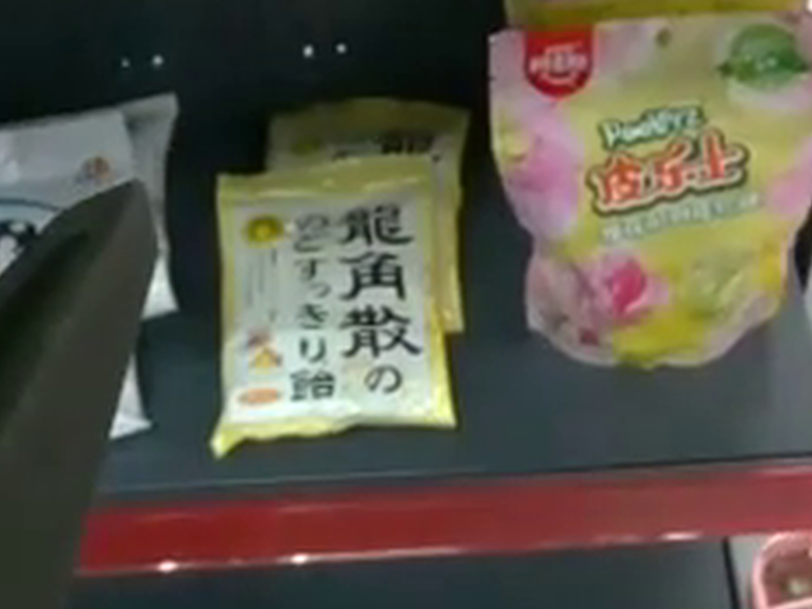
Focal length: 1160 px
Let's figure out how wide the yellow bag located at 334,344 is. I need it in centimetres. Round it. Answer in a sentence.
From the image, the width of the yellow bag located at 334,344 is estimated at 12 cm.
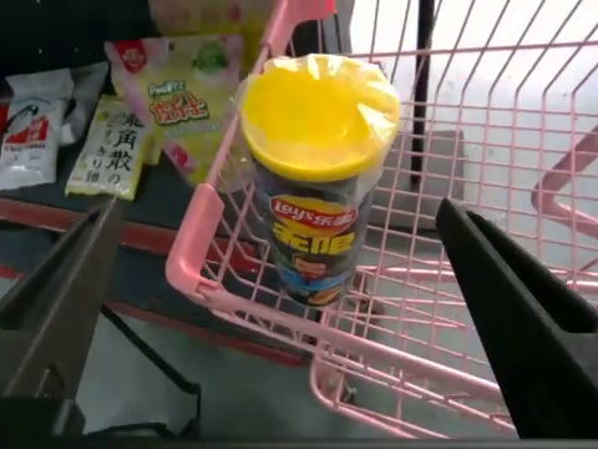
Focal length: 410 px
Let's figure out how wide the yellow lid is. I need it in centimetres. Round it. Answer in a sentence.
From the image, the width of the yellow lid is estimated at 7 cm.
